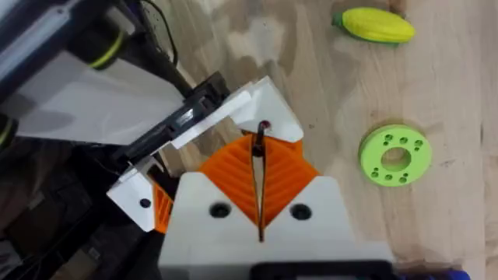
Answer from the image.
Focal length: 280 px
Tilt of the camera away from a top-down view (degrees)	26 degrees
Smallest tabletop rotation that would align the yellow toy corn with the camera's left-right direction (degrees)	13 degrees
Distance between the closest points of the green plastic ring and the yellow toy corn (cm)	10 cm
